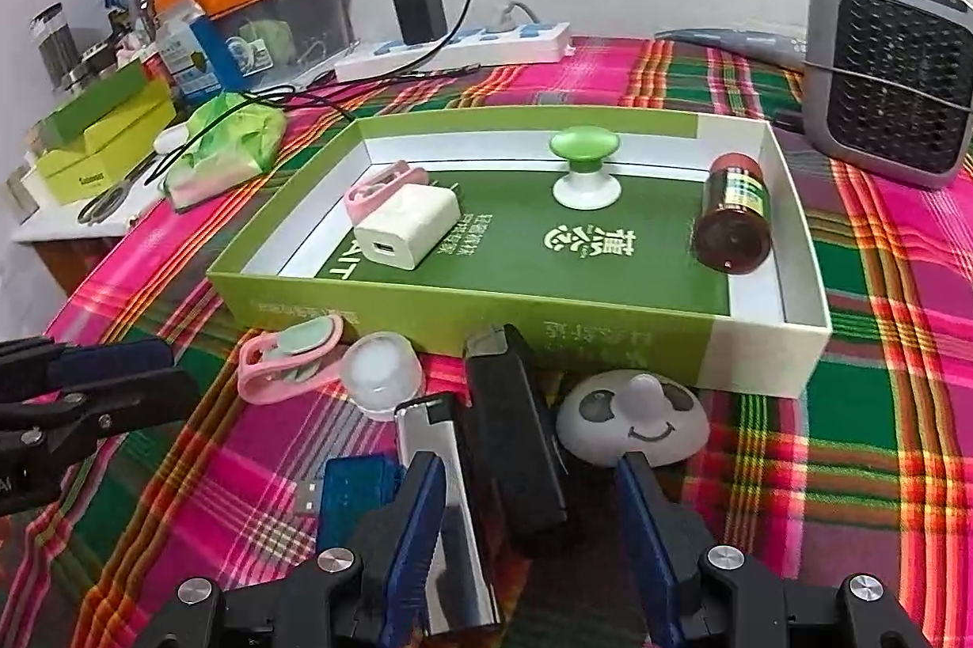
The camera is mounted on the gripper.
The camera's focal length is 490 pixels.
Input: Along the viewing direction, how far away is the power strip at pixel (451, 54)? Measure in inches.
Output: It's about 16.4 in away.
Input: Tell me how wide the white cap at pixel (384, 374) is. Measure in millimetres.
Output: Just about 29 mm.
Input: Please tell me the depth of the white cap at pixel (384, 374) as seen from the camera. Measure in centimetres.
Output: 15.5 cm.
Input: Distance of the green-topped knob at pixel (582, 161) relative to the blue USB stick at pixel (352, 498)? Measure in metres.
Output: Roughly 0.167 m.
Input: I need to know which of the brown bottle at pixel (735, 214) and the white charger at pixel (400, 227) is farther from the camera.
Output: The white charger sits farther back.
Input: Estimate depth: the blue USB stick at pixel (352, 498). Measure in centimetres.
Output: Around 13.0 cm.
